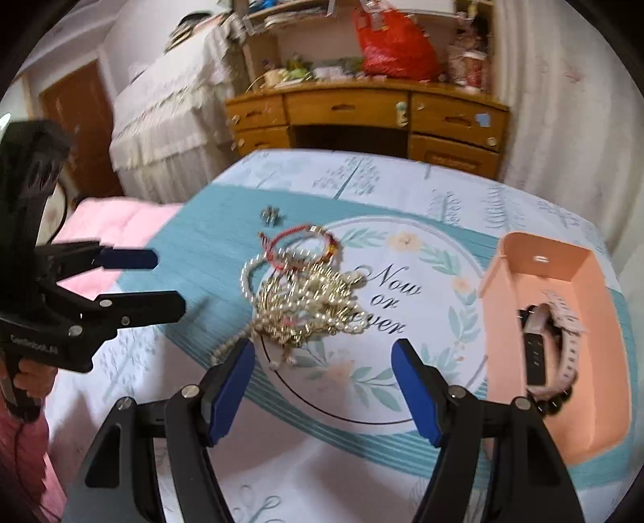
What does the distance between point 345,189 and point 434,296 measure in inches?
7.10

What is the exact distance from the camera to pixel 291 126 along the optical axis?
89.5 cm

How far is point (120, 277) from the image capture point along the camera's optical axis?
0.849ft

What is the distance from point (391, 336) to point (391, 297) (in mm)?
35

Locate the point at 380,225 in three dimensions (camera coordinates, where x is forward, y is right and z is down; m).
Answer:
(0.245, 0.059, -0.053)

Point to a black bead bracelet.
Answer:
(555, 402)

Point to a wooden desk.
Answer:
[362, 109]

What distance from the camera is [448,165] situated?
74.0 cm

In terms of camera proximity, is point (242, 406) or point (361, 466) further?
point (242, 406)

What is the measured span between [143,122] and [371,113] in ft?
4.76

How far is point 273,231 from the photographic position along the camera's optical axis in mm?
261

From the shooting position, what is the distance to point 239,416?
142 millimetres

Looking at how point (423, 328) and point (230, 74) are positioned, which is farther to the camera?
point (230, 74)

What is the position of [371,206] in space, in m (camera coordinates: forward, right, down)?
(0.267, 0.055, -0.080)

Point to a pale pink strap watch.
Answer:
(563, 346)

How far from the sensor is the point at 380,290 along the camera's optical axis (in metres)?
0.19

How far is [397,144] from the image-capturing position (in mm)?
794

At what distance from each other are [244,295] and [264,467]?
0.14 metres

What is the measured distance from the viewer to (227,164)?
114.7cm

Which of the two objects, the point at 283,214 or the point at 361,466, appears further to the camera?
the point at 283,214

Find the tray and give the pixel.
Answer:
(503,322)
